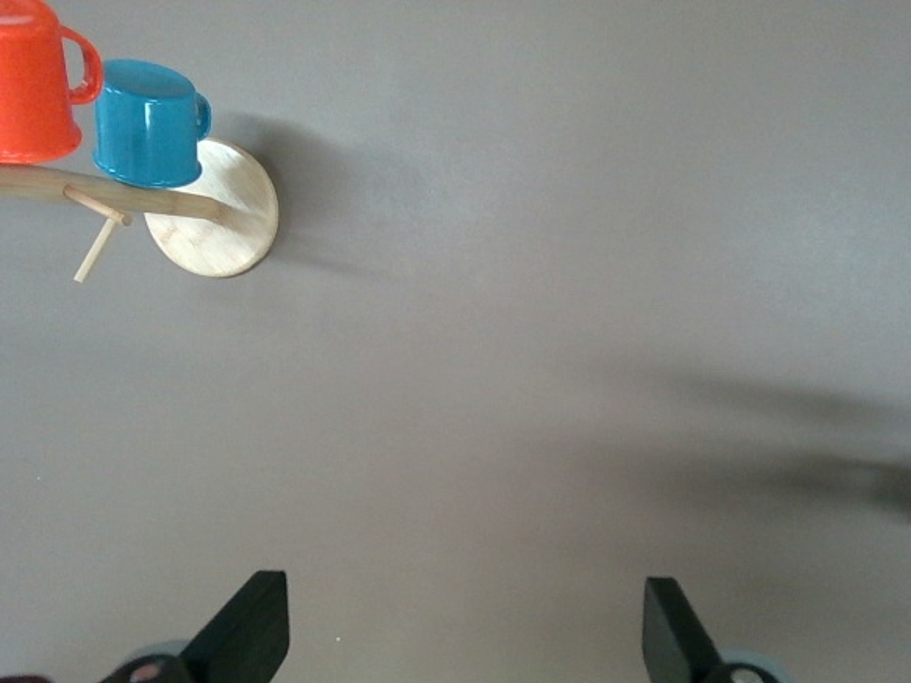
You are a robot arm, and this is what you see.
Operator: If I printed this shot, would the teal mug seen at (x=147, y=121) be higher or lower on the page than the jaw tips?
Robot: Higher.
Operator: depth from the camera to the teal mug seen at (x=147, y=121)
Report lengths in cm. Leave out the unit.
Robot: 43.2
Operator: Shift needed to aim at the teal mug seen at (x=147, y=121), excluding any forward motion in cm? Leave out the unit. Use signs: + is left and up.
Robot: [24.8, 22.6]
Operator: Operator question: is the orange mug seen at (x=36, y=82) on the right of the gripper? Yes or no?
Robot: No.
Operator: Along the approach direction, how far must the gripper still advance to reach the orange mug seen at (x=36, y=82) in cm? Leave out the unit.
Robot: 17.5
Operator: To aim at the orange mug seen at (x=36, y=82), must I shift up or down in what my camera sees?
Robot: up
